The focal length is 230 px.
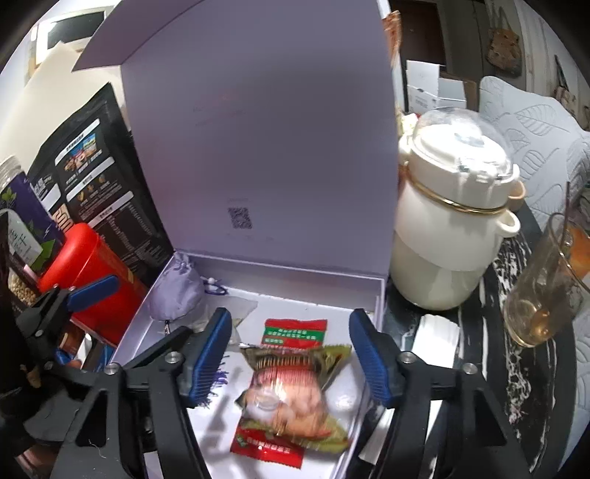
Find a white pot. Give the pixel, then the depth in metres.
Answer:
(453, 220), 0.107 metres

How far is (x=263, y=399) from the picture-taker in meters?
0.11

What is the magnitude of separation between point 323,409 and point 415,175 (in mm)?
150

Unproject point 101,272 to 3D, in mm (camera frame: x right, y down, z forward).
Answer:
(-190, 22, 169)

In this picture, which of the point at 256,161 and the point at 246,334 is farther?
the point at 246,334

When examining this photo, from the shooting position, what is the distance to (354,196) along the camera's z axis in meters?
0.13

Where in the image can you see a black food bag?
(92, 177)

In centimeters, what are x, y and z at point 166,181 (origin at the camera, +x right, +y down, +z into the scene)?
(-11.0, -6.2, 17.3)

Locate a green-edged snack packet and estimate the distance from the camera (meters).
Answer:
(291, 397), 0.106 meters

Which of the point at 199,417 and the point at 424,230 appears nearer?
the point at 424,230

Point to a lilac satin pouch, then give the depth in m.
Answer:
[175, 294], 0.186 m

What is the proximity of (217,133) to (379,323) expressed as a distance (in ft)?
0.54

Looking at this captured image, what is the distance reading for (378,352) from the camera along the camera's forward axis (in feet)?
0.26

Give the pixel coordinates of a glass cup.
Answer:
(545, 290)

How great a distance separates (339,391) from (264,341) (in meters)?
0.08

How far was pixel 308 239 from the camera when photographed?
158mm

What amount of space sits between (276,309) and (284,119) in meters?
0.17

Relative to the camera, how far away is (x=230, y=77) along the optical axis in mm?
103

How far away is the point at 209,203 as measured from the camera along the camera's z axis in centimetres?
17.0

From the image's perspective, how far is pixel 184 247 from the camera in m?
0.22

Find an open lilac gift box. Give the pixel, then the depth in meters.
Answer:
(379, 294), 0.156 meters

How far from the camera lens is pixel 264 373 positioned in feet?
0.40
